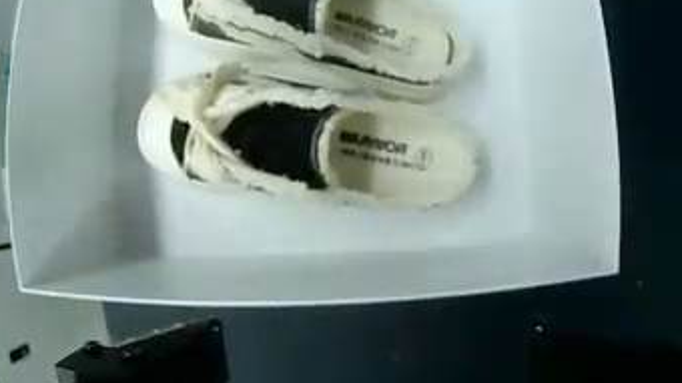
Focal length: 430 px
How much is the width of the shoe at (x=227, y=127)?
around 6.2cm
